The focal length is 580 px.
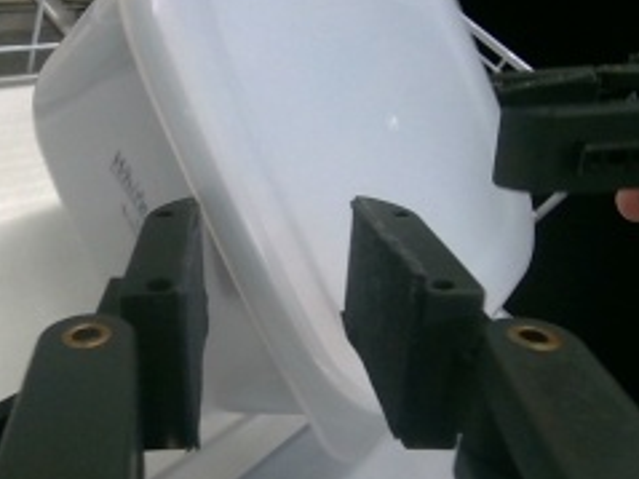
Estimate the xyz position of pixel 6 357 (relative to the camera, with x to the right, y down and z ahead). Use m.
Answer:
(-0.186, 0.070, 0.321)

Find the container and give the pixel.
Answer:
(314,113)

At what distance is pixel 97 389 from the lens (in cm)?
5.9

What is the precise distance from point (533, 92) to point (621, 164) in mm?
48

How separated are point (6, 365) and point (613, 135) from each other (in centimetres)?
31.8

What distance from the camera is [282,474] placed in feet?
1.236

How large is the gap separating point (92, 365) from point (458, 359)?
1.90 inches

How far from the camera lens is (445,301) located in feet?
0.257

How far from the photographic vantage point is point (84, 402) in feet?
0.186

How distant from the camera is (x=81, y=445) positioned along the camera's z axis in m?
0.051

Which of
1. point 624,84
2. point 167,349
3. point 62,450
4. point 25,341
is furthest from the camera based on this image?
point 25,341

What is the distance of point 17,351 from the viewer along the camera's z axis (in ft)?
1.074

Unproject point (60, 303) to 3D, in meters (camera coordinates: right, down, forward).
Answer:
(-0.173, 0.043, 0.367)

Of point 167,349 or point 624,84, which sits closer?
point 167,349

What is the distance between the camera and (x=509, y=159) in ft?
0.590

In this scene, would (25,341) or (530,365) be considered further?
(25,341)

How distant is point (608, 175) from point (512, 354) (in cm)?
12.6

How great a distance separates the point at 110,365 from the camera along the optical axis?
6.3 centimetres
